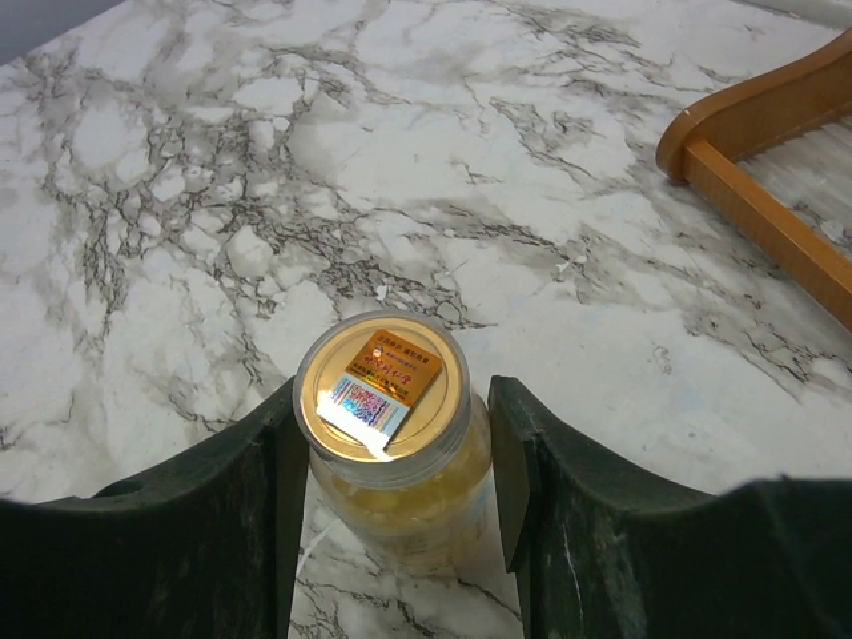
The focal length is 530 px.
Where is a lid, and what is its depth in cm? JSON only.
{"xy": [430, 433], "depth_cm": 10.6}
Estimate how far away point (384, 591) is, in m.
0.181
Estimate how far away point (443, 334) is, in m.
0.120
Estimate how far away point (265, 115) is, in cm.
34.9
